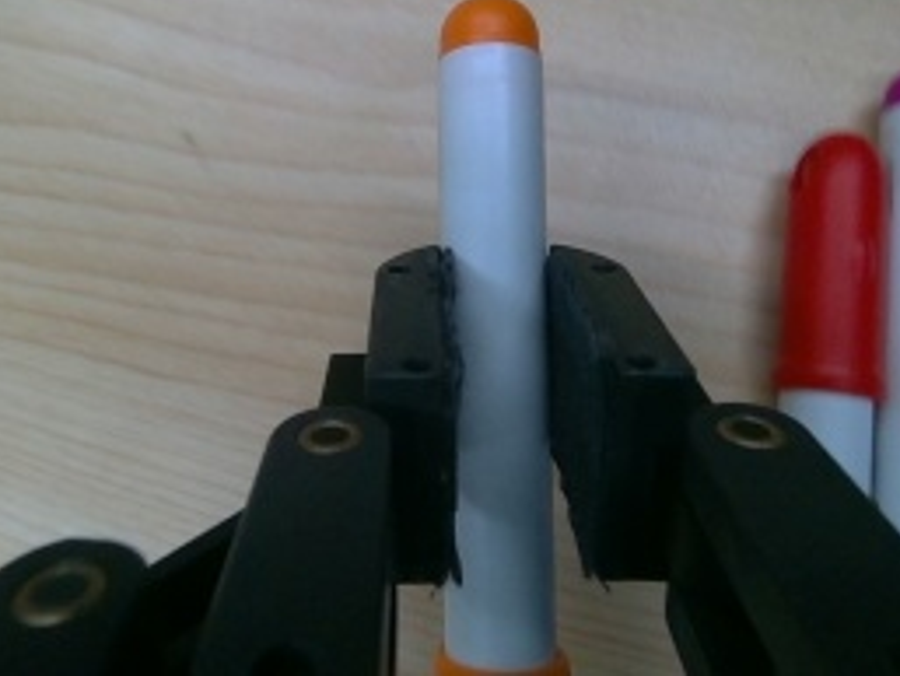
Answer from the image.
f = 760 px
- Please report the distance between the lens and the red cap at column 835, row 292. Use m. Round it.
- It's about 0.13 m away.
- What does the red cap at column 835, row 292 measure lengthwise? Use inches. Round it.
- That's around 2 in.
